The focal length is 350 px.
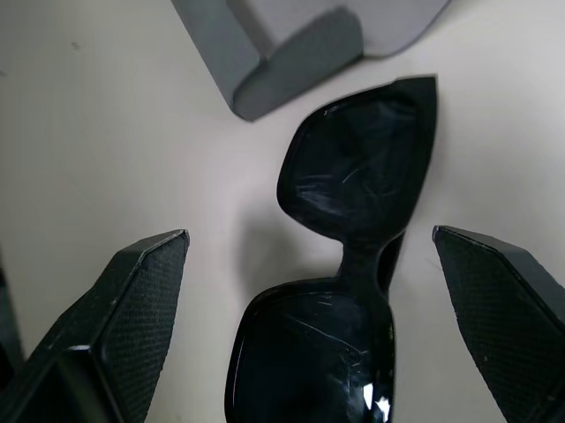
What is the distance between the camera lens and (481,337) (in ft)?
0.256

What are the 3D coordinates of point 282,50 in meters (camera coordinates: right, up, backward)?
(0.001, 0.062, -0.135)

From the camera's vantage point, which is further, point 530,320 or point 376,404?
point 376,404

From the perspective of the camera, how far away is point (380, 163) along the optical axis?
121 millimetres

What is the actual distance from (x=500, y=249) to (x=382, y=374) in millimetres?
46

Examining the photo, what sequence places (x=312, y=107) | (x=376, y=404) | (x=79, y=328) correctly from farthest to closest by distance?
(x=312, y=107) > (x=376, y=404) > (x=79, y=328)

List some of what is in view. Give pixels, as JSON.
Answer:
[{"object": "glasses", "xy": [349, 265]}]

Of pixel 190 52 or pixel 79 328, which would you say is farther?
pixel 190 52

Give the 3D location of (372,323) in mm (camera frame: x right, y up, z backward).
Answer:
(27, -32, -99)

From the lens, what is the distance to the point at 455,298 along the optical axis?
3.53 inches

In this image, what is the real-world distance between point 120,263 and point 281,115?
95 mm

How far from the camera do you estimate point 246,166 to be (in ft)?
0.460

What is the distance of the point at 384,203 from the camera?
0.383 ft

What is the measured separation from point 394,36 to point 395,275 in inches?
3.99

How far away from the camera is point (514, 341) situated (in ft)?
0.220

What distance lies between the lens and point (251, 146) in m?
0.143

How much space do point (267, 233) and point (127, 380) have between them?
7.5 centimetres

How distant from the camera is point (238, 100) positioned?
14.3cm
